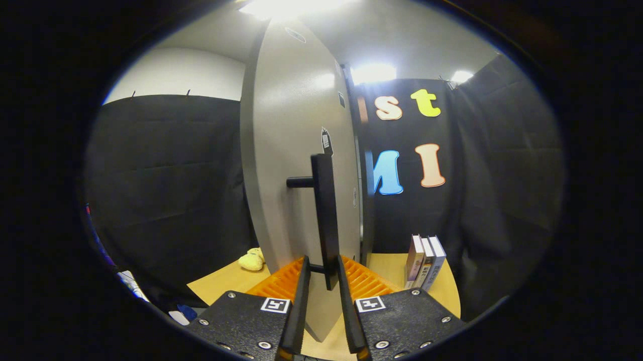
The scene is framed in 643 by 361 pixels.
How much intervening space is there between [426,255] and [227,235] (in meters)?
1.173

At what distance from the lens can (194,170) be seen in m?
0.827

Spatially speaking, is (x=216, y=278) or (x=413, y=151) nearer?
(x=216, y=278)

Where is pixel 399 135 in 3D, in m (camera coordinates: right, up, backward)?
(0.447, 0.365, -0.894)

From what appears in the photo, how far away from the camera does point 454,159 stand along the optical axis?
2.492 ft

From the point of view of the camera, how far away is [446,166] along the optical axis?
78.3 centimetres

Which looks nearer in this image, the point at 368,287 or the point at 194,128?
the point at 368,287

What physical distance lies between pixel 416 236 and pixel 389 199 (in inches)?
17.39

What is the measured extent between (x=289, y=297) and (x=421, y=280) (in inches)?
20.79

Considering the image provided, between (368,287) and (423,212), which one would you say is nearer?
(368,287)

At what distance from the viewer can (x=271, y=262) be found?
11.9cm

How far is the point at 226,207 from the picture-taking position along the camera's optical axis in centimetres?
100.5

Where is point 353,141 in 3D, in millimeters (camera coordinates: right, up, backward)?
(60, 113, -341)

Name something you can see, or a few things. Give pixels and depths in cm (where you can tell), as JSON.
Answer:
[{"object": "rigid black handle", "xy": [326, 215]}, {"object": "cabinet door", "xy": [292, 166]}, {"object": "soft yellow toy", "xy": [252, 258], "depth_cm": 67.4}, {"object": "table", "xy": [221, 284], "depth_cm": 50.3}]

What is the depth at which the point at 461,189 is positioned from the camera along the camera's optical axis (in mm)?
734

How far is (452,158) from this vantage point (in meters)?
0.764

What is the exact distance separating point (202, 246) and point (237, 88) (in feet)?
5.564

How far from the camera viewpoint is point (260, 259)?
2.313 feet
